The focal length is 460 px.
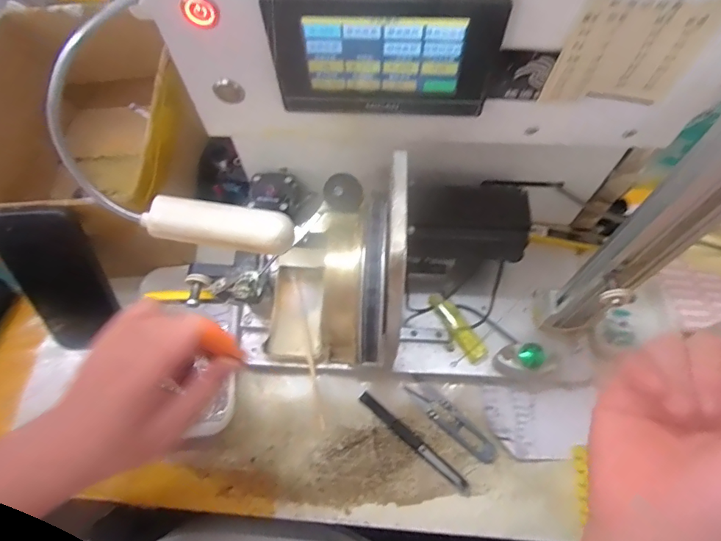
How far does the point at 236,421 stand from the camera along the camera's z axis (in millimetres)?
447

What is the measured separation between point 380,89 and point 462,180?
162mm

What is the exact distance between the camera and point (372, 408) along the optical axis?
44.9 centimetres

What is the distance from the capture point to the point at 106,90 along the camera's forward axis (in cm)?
57.0

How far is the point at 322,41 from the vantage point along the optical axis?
271mm

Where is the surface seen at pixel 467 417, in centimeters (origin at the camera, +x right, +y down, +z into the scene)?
(10.3, 14.1, 44.3)

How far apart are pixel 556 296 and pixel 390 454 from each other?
21.2cm

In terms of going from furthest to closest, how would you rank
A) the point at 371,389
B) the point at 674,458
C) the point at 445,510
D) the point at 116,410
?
the point at 371,389
the point at 445,510
the point at 116,410
the point at 674,458

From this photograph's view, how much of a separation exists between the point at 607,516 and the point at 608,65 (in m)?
0.263

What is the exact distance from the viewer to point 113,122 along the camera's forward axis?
0.599 metres

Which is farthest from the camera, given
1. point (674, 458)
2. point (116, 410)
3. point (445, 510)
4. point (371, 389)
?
point (371, 389)

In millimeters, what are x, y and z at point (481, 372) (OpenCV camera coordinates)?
(116, 98, 443)

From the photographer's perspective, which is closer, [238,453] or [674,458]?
[674,458]

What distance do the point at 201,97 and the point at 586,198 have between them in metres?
0.368

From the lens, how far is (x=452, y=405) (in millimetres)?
448

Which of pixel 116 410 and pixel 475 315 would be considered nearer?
pixel 116 410

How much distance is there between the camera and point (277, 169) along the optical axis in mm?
442

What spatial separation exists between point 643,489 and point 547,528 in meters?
0.175

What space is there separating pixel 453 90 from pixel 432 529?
1.185 feet

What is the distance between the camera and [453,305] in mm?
461

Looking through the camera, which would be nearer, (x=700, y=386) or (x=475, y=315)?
(x=700, y=386)

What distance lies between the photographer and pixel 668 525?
0.240m

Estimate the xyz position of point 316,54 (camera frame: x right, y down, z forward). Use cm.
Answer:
(-2.7, -13.1, 27.9)
